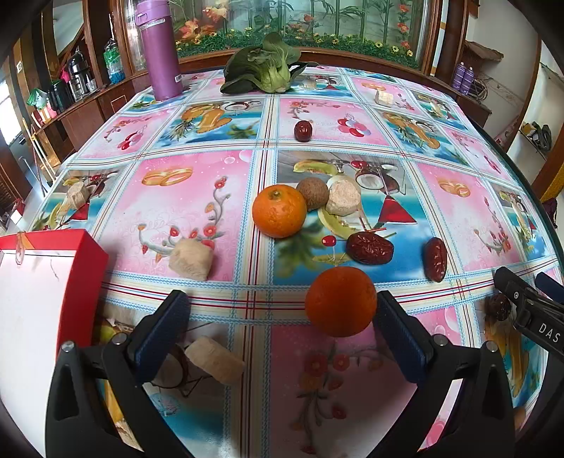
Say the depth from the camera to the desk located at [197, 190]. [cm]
15.9 centimeters

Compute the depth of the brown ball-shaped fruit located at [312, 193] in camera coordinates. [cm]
13.5 centimeters

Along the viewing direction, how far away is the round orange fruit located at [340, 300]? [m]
0.084 meters

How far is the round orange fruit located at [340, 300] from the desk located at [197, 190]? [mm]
132 millimeters

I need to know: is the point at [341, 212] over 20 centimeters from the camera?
No

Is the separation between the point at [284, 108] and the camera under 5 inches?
No

